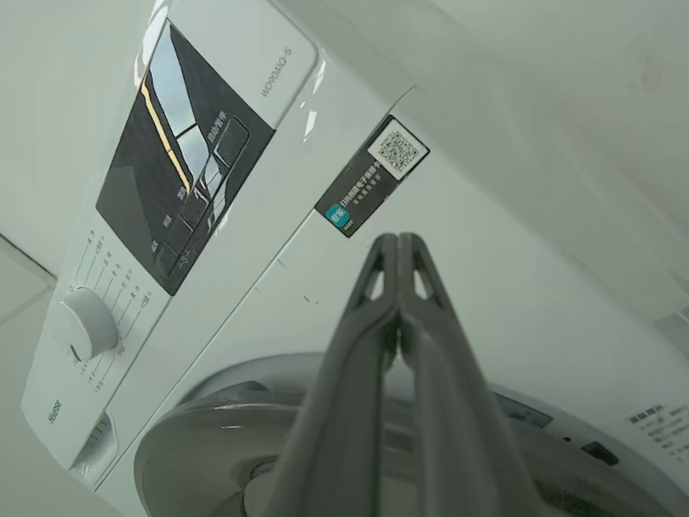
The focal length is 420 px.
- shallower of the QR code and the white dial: QR code
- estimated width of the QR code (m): 0.021
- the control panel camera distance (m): 0.235
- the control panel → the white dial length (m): 0.170
